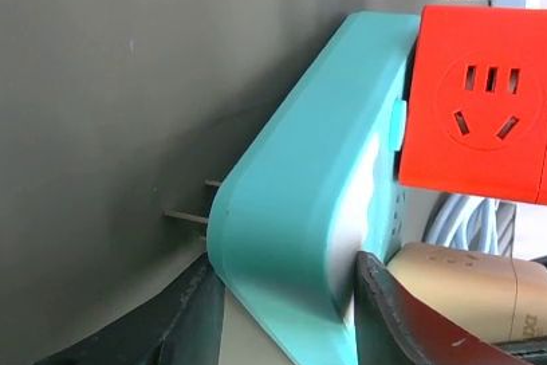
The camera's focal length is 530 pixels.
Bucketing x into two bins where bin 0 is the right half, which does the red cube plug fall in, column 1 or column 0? column 0
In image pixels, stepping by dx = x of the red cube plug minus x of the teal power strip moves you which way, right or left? right
